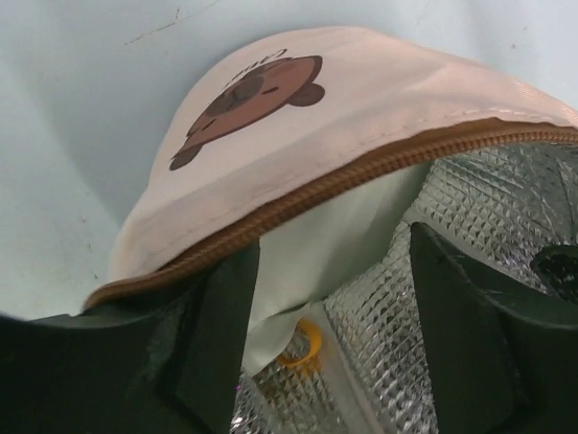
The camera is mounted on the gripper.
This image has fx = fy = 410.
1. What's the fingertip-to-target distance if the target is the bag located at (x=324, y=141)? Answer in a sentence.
It measures 6.8 centimetres.
